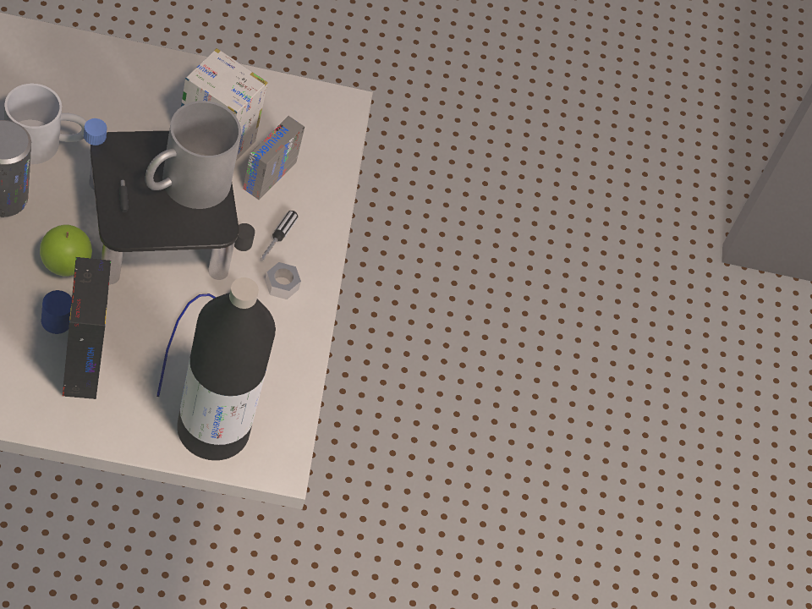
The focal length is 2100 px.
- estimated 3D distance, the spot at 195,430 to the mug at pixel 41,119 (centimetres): 51
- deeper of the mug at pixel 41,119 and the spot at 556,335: spot at 556,335
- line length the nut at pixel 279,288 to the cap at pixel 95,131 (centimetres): 30
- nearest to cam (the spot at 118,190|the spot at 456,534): spot at 118,190
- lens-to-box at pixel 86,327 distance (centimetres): 238
